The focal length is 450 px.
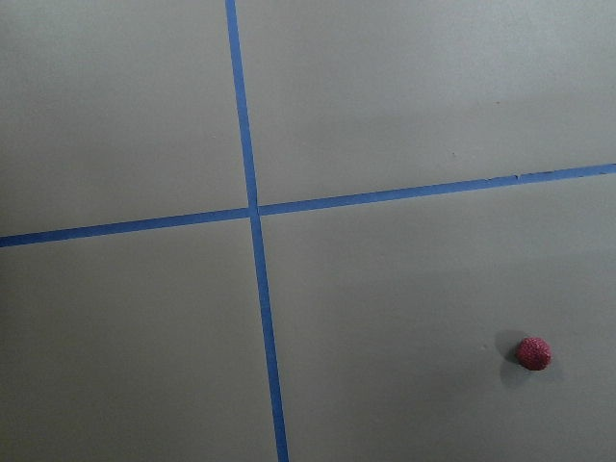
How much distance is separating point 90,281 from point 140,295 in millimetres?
49

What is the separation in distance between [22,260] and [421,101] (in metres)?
0.422

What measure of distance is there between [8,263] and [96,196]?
0.345 feet

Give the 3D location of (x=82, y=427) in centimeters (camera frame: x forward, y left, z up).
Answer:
(42.0, 21.3, -18.3)

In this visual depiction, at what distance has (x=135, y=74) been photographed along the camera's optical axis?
17.64 inches

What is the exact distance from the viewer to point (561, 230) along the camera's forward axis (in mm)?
446

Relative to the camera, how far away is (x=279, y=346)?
430 mm

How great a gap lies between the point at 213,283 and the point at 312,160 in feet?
0.509

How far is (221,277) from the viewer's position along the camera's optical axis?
43.4cm

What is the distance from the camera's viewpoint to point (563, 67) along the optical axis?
459 millimetres

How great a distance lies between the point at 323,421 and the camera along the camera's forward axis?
426 millimetres

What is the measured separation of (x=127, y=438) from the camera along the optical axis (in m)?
0.420

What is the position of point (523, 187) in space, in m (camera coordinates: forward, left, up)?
(0.448, -0.215, 0.047)

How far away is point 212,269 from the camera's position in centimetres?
43.5

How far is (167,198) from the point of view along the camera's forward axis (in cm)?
43.9

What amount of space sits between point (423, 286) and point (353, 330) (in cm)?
8.0

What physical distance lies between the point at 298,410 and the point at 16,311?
28.6 cm

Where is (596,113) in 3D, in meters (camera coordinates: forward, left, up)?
(0.456, -0.294, 0.123)
